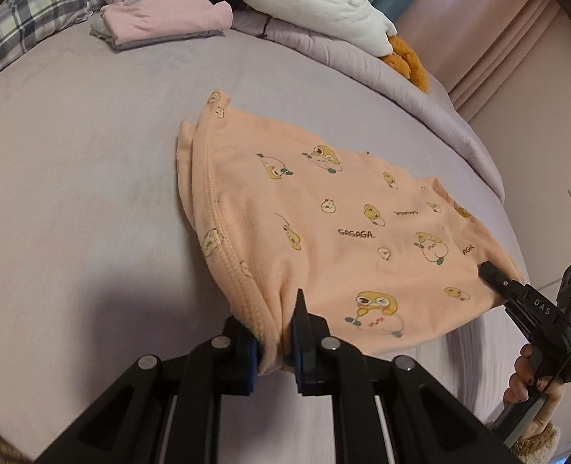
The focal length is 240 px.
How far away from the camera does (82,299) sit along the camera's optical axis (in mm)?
103

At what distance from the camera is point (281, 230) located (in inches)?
5.75

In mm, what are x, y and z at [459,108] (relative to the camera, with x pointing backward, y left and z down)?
(-1160, -1186, -845)

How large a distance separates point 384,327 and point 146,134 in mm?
254

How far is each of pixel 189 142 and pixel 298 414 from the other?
21.6 cm

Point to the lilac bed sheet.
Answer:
(62, 199)

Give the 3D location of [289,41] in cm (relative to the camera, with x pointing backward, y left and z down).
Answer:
(-44.8, -1.4, -45.8)

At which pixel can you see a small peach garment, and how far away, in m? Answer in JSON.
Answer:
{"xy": [318, 230], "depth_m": 0.172}

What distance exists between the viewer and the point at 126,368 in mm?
98

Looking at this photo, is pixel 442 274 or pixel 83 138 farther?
pixel 442 274

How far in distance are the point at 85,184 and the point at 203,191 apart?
10.4 cm

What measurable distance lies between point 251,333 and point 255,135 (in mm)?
178

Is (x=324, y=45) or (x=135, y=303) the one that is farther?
(x=324, y=45)

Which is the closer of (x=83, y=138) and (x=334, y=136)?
(x=83, y=138)

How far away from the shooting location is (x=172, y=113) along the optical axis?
0.670 ft

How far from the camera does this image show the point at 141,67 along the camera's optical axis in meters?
0.226

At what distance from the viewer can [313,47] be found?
1.491 feet

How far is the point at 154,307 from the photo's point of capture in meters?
0.124

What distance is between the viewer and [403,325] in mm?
157
